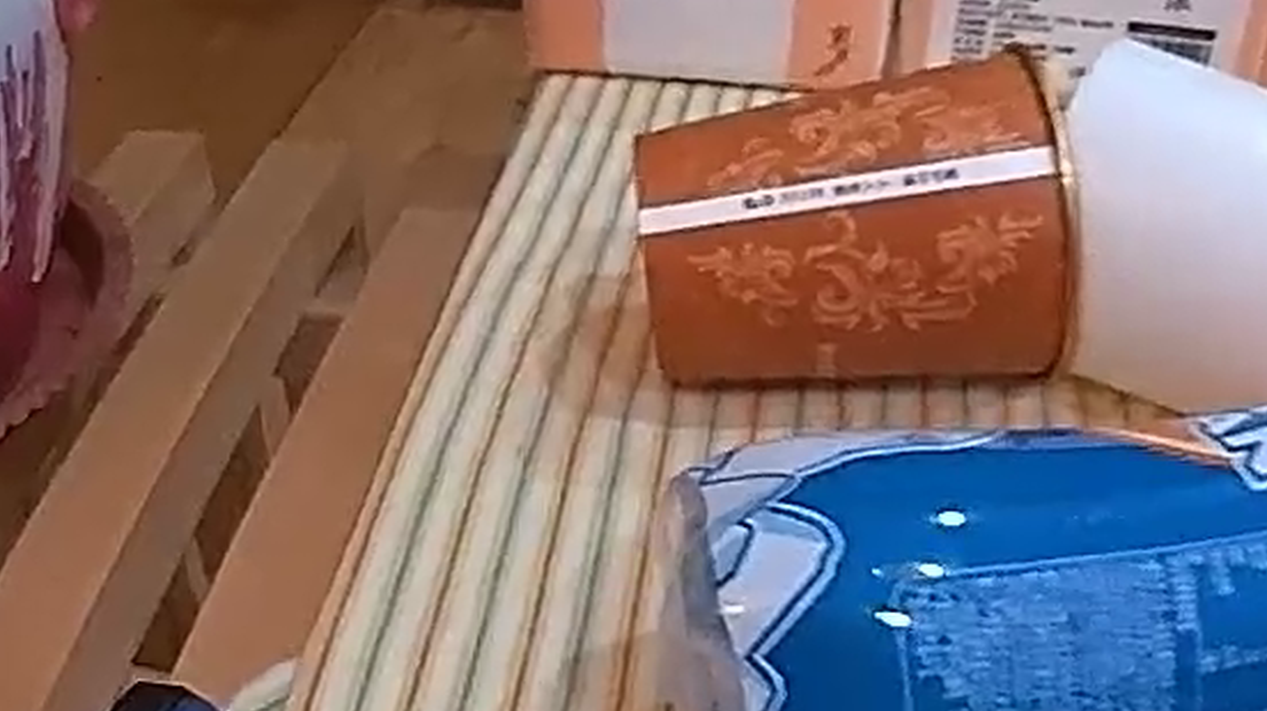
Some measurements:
(1) Determine whether the orange patterned cup located at x=861, y=235 must move left or right to become horizontally centred in the image.
Solution: Left
(2) If the gripper fingers can only open to 2 cm, is the orange patterned cup located at x=861, y=235 narrow enough to fit between them? (yes/no)
Solution: No
(3) The orange patterned cup located at x=861, y=235 doesn't move. Which way, right or left, does the white cup located at x=1256, y=244 need to travel in the image to reach it?
Solution: Left
